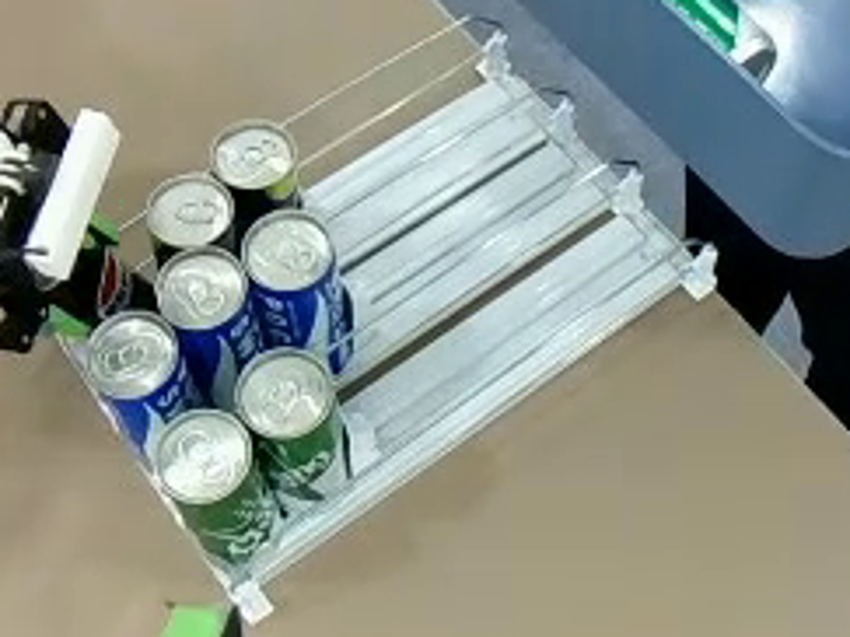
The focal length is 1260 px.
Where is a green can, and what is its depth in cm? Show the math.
Position in the image: (281, 400)
Opposite edges: (256, 444), (336, 407)
Size in the image = √((336 - 256)² + (444 - 407)²) = 88 px
Actual size ≈ 4.6 cm
Depth = focal length · actual size / size in the image = 1260 · 4.6 / 88 = 65.9 cm
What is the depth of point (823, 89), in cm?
64.5
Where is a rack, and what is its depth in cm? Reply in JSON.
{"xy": [501, 246], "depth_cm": 85.2}
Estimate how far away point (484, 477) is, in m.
0.779
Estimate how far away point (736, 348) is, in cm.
83.2
